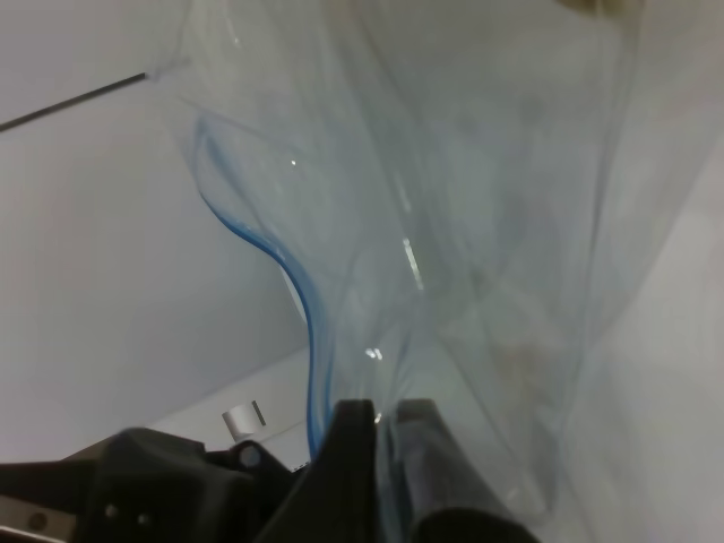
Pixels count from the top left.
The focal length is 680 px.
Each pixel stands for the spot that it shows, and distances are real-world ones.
Input: How much distance lies between the spot at (109,464) and the spot at (77,180), point to point? Round it.
Output: 44 cm.
Input: Depth estimate for the spot at (77,180), please. Round it.
Output: 50 cm.
Input: What's the distance between the spot at (92,128) and the spot at (148,517)? Round it.
Output: 43 cm.
Input: How far does the spot at (79,489) lie from the point of view of this shot? Round it.
Output: 9 cm.
Input: Distance between the spot at (77,50) and the spot at (79,489) please
Round it.
Output: 43 cm.
Input: Is the spot at (92,128) at a shallower depth than the spot at (78,480)?
Output: No.
Input: Estimate the distance between the camera and the spot at (109,464). Round it.
Output: 10 cm.
